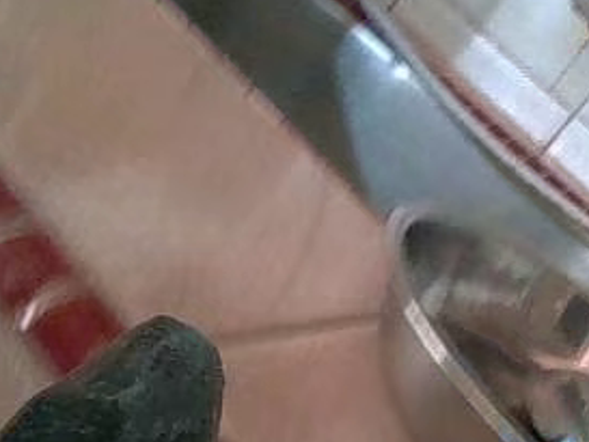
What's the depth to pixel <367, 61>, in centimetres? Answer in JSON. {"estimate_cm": 68.1}
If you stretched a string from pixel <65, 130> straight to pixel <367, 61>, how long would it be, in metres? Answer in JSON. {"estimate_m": 0.475}
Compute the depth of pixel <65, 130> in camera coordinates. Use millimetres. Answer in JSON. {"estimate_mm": 229}
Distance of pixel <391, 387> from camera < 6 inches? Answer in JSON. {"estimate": false}
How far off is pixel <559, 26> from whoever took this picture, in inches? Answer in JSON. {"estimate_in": 27.1}
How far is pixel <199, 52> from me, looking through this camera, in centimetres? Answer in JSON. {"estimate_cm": 34.3}
